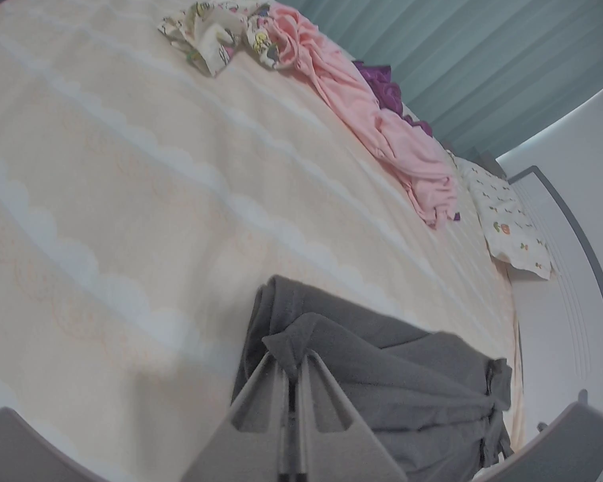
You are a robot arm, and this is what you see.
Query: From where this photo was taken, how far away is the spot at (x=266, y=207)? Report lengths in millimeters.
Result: 133 millimeters from the camera.
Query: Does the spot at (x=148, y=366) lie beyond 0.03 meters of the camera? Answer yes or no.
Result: Yes.
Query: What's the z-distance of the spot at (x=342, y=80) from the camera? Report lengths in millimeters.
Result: Somewhere near 268 millimeters.
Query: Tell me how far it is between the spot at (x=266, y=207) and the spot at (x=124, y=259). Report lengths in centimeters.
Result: I get 8.7 centimeters.
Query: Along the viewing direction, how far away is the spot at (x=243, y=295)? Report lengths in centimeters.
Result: Maybe 10.3 centimeters.
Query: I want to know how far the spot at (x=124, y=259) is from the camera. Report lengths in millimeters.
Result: I'd estimate 76 millimeters.
